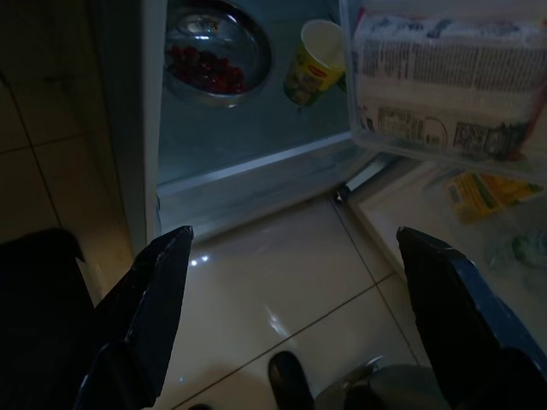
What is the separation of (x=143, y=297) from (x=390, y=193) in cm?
65.9

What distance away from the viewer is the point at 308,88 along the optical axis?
495mm

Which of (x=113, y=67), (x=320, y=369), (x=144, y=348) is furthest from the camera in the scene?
(x=320, y=369)

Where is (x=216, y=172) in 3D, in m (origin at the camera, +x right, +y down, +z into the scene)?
(-0.077, -0.043, 0.448)

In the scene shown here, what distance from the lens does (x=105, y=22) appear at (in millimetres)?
145

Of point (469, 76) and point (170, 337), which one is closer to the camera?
point (170, 337)

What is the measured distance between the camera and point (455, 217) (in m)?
0.53

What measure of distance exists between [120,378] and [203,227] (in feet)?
1.85

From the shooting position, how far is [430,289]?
0.283 feet

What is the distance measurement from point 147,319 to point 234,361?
0.62 m

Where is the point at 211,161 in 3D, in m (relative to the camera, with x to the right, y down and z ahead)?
(-0.089, -0.062, 0.478)

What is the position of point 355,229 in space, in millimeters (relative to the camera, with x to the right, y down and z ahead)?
(197, 57, 829)

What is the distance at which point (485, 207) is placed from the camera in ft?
1.56

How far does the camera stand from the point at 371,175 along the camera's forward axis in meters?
0.73

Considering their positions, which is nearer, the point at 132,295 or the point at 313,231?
the point at 132,295

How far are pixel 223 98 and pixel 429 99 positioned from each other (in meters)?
0.29

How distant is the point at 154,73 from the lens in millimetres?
186

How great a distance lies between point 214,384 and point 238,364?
0.06 metres

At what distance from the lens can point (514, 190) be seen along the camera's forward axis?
0.43 m

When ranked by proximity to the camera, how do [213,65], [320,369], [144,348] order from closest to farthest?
[144,348] → [213,65] → [320,369]

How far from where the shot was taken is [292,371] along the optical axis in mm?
660

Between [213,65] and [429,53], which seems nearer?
[429,53]

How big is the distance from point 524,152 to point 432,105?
5.9 cm
